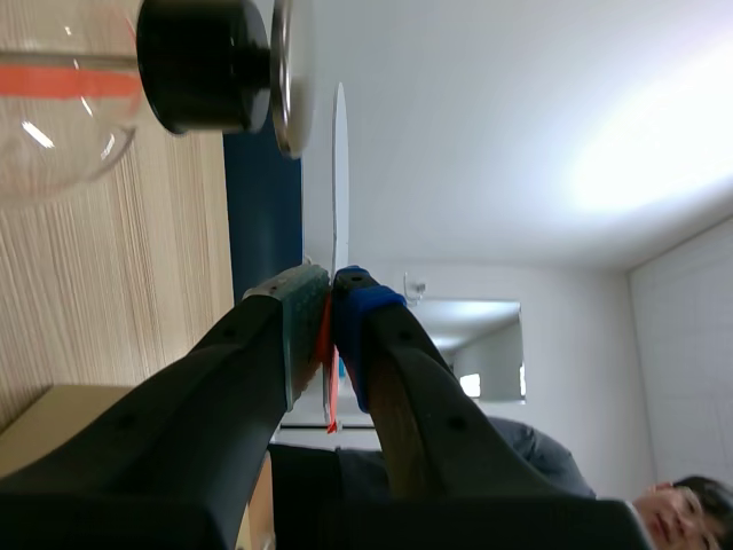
[INFO] the spot at pixel (606, 369) camera distance (m): 2.54
[INFO] far object the spot at pixel (141, 234) vs the spot at pixel (550, 432): spot at pixel (550, 432)
[INFO] Distance (the spot at pixel (540, 79), the spot at pixel (141, 234)) (m): 1.27
[INFO] closest to lens, the spot at pixel (512, 315) or the spot at pixel (540, 79): spot at pixel (540, 79)
[INFO] the spot at pixel (471, 387) range from camera (m): 2.84
